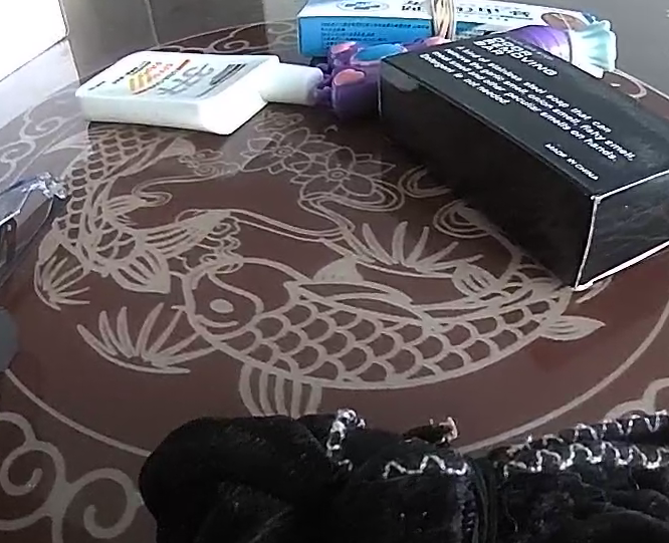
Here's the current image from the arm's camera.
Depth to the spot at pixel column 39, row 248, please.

20.7 cm

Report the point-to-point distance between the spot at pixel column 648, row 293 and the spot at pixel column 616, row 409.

4.6 cm

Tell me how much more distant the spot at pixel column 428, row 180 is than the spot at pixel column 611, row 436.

11.2 cm

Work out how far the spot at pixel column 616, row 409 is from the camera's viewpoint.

13.7 cm

